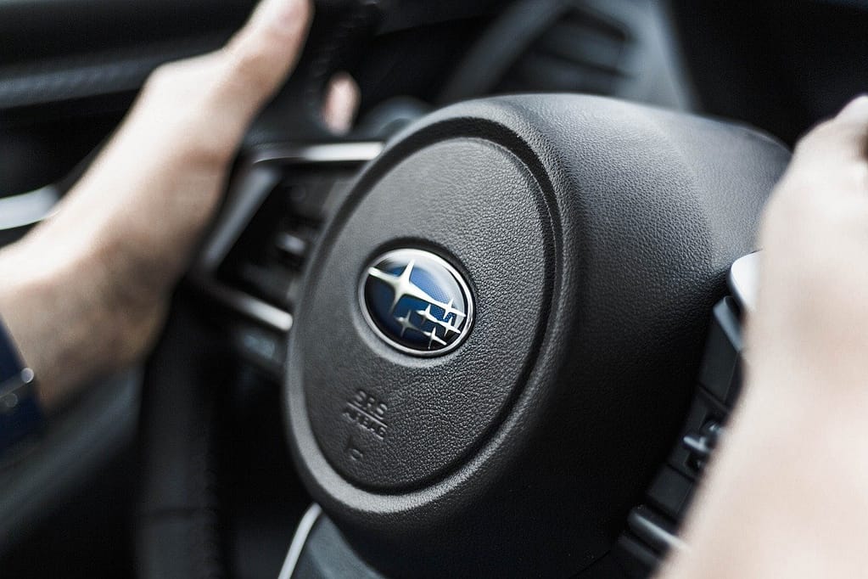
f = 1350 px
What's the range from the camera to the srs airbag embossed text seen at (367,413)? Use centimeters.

56.4 cm

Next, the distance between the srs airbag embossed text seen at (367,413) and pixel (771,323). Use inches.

7.2 in

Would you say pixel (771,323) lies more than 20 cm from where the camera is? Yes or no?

Yes

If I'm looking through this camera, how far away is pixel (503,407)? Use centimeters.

52.9 cm

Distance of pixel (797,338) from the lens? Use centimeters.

44.1 cm

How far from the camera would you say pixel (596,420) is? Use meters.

0.524 m

